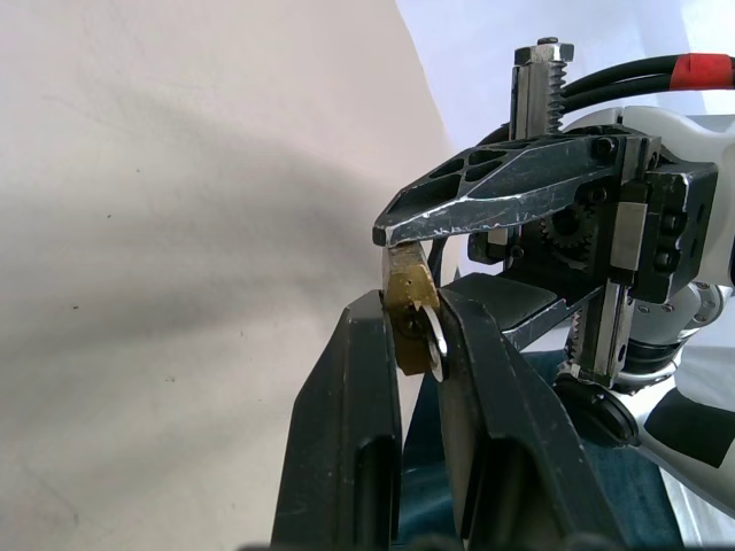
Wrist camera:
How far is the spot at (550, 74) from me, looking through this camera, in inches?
approximately 5.2 in
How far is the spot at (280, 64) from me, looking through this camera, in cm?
approximately 27.3 cm
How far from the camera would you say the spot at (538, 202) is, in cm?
approximately 10.6 cm
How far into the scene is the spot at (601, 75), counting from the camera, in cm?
approximately 14.4 cm
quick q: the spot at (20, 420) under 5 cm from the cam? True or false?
false
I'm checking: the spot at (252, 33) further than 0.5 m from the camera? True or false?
false
